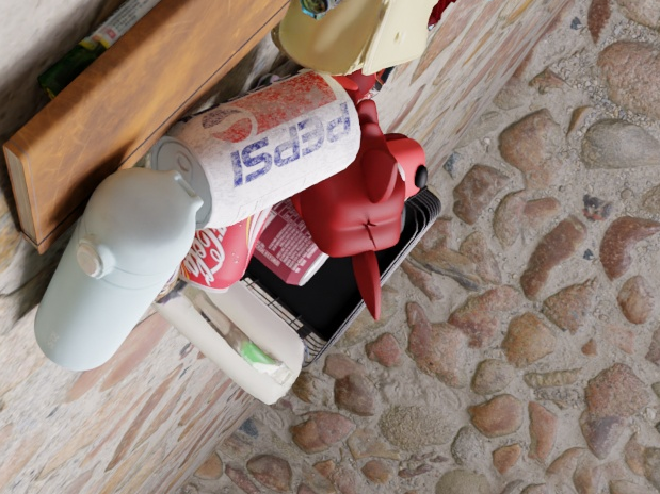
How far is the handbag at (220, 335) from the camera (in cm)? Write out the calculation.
Edge pixels: (178, 281), (292, 385)
Real size across the line of sight ≈ 13.9 cm
Size in pixels = √((292 − 178)² + (385 − 281)²) = 154 px
Focal length ≈ 980 px
Depth = focal length × real size ÷ size in pixels = 980 × 13.9 ÷ 154 = 88.5 cm
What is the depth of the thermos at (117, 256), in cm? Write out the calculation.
Edge pixels: (168, 170), (62, 367)
Real size across the line of sight ≈ 14.4 cm
Size in pixels = √((168 − 62)² + (367 − 170)²) = 224 px
Depth = focal length × real size ÷ size in pixels = 980 × 14.4 ÷ 224 = 63.0 cm
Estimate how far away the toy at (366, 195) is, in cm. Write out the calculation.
Edge pixels: (360, 71), (378, 319)
Real size across the line of sight ≈ 20.4 cm
Size in pixels = √((378 − 360)² + (319 − 71)²) = 249 px
Depth = focal length × real size ÷ size in pixels = 980 × 20.4 ÷ 249 = 80.3 cm
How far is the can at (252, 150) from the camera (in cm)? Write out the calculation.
Edge pixels: (150, 168), (337, 81)
Real size across the line of sight ≈ 14.2 cm
Size in pixels = √((337 − 150)² + (168 − 81)²) = 206 px
Depth = focal length × real size ÷ size in pixels = 980 × 14.2 ÷ 206 = 67.6 cm
